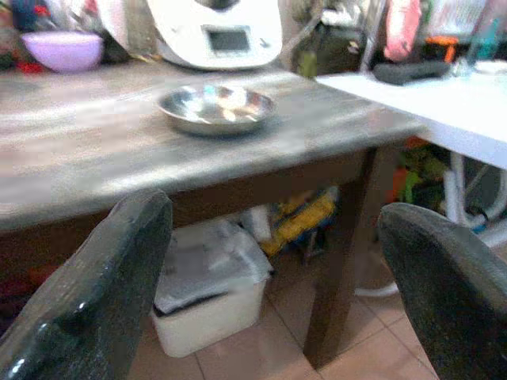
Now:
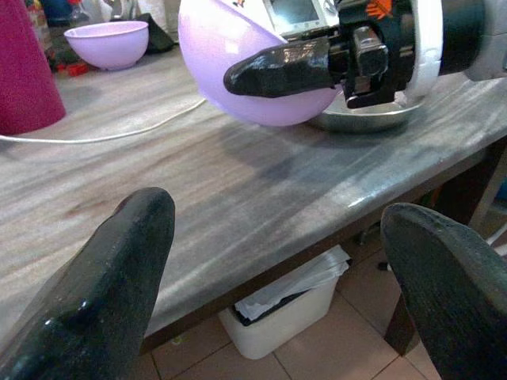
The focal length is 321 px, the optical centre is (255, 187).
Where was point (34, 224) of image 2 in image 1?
out of view
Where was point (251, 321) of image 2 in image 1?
[164, 314]
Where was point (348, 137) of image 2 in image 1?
[193, 138]
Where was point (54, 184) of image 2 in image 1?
out of view
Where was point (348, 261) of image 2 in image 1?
[271, 272]
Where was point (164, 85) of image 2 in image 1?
[93, 88]
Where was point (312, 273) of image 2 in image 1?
[233, 278]
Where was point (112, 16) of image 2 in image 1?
[75, 28]
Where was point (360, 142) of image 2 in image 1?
[199, 143]
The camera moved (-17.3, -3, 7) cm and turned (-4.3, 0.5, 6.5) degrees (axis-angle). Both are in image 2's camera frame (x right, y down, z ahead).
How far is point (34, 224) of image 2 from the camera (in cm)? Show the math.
Match in image 1: out of view, so can't triangulate
Estimated depth ≈ 23.1 cm
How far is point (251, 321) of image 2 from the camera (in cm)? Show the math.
Match in image 1: (164, 314)
Lens distortion: small
Corrected for the turn = (164, 314) rotated by (4.3, -0.5, -6.5) degrees = (177, 296)
Shift in x = 177 − 251 = -74 px
Pixels from centre = 177 − 255 = -78 px
Depth = (focal length × move right − pixels from centre × move ahead) ÷ shift = (321 × (-17.3) − (-78) × 7) ÷ (-74) = (-5553.3 − (-546)) ÷ (-74) = -5007.3 ÷ (-74) = 67.7 cm
